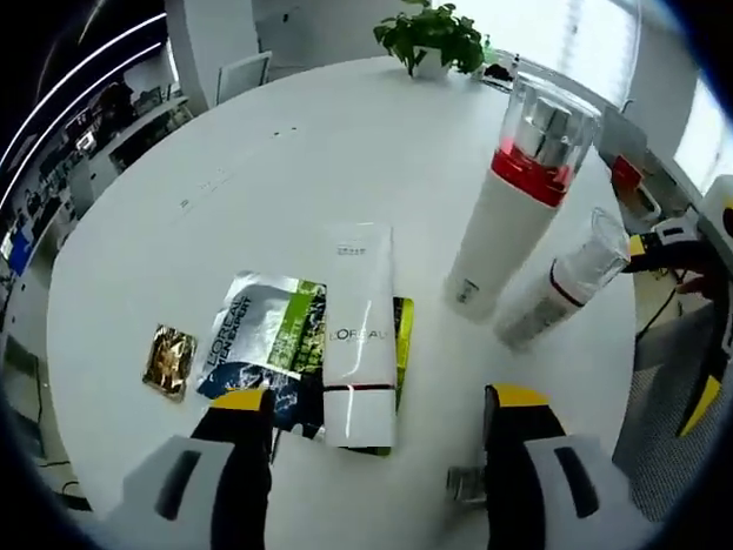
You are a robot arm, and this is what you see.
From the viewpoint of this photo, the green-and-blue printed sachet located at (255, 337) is one hundred seventy-four millimetres away.
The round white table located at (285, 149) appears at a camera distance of three hundred forty-two millimetres.
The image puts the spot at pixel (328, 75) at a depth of seven hundred two millimetres.
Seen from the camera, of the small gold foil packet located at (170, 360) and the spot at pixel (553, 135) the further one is the small gold foil packet located at (170, 360).
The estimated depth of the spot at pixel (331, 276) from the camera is one hundred ninety millimetres.
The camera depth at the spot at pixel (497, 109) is four hundred eighty-seven millimetres.
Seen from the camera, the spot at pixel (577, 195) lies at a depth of two hundred eighty-four millimetres.
